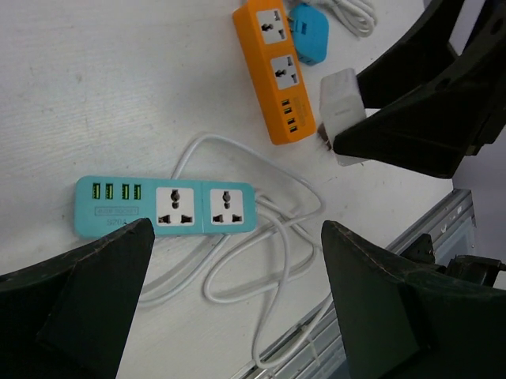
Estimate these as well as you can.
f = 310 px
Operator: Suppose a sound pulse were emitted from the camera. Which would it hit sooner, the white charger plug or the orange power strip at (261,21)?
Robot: The white charger plug
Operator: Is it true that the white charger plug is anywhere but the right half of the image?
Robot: No
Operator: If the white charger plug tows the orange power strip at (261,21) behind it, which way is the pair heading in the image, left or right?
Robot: Right
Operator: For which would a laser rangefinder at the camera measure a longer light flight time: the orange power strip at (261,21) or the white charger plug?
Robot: The orange power strip
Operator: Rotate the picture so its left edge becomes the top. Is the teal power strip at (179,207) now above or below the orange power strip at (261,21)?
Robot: Above
